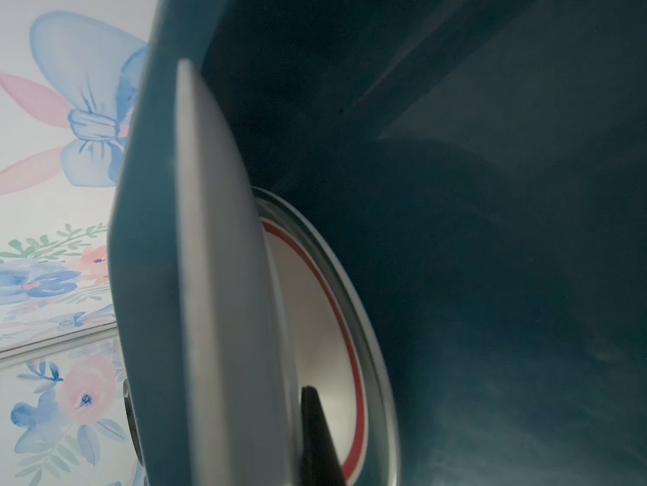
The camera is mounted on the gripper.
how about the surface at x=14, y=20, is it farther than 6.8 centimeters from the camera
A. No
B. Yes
B. Yes
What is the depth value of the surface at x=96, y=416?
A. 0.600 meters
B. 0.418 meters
A. 0.600 meters
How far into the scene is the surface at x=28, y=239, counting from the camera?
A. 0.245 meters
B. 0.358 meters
A. 0.245 meters
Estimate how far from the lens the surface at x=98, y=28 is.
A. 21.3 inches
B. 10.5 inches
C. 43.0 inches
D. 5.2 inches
D. 5.2 inches
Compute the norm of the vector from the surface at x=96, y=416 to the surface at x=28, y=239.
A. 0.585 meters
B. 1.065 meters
A. 0.585 meters
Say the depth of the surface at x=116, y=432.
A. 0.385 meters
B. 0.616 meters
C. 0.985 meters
B. 0.616 meters
